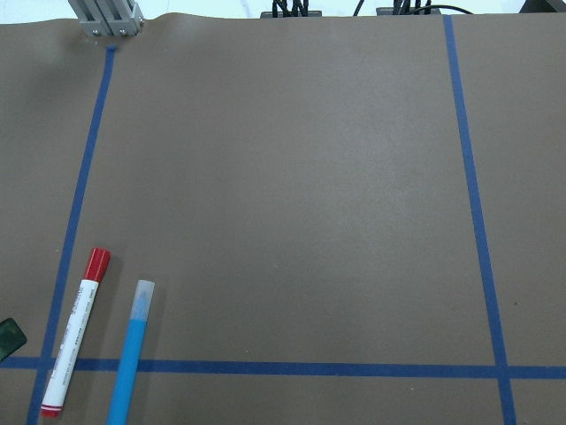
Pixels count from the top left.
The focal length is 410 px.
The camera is 375 millimetres above the table.
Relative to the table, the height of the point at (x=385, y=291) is 0 millimetres.
